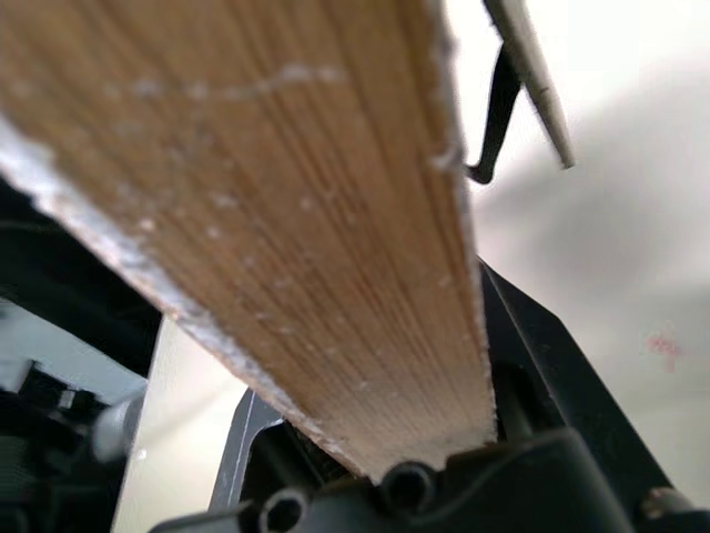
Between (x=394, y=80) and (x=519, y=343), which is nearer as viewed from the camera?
(x=394, y=80)

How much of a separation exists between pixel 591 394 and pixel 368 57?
5.5 cm

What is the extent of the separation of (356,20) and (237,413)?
67 mm

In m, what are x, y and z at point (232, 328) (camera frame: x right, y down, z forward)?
(-0.016, 0.009, 0.062)

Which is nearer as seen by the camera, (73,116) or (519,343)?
(73,116)

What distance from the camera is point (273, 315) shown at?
0.198ft

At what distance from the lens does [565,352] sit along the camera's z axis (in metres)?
0.065

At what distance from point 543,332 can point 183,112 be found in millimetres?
58

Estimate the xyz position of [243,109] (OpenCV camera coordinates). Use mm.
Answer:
(-10, -15, 43)

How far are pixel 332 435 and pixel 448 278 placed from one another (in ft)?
0.094

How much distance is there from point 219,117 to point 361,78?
1.5cm

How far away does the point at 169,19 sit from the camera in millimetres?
39

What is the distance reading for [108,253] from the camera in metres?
0.050

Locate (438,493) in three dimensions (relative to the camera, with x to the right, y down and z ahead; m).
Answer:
(0.012, 0.030, 0.058)

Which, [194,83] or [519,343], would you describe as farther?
[519,343]

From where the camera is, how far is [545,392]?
0.061 m

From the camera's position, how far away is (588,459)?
0.184ft

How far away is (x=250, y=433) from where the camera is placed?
7.1 centimetres

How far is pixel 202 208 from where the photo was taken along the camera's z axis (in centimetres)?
4.9

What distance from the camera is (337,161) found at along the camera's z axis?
0.157 feet
